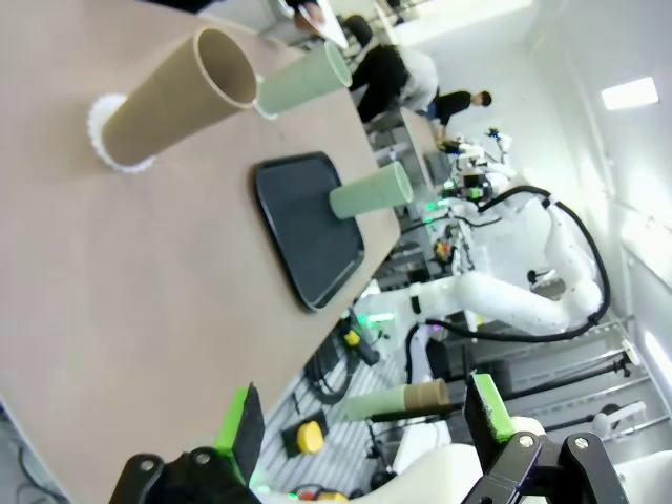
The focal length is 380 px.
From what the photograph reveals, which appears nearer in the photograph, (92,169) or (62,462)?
(62,462)

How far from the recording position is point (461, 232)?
2961 millimetres

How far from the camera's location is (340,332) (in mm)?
989

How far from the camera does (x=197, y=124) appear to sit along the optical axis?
0.315 meters

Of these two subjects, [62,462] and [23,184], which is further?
[23,184]

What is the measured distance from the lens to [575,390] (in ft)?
10.251

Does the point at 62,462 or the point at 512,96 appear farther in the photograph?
the point at 512,96

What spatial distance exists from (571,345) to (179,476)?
477.8 centimetres

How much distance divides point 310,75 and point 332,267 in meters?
0.357

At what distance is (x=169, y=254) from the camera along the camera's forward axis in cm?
39.4

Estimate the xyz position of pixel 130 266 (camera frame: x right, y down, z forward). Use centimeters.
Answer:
(-20.3, 0.8, 34.4)

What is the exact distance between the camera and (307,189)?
727 mm

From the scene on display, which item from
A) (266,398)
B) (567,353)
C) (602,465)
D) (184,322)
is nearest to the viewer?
(602,465)

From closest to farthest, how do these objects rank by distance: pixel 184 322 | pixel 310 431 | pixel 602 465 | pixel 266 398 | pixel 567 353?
pixel 602 465 < pixel 184 322 < pixel 266 398 < pixel 310 431 < pixel 567 353

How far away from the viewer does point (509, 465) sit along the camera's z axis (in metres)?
0.080

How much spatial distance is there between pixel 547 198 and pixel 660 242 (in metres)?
2.644

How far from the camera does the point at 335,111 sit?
101.3 centimetres

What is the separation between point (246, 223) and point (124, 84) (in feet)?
0.839

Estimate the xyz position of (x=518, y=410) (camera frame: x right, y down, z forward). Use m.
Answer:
(1.826, 1.514, 3.332)

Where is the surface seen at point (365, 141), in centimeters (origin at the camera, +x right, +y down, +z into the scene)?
(9.8, -37.7, 119.5)

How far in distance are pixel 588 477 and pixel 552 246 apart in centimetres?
113.0

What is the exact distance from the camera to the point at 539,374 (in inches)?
147.01

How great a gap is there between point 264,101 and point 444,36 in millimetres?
3645
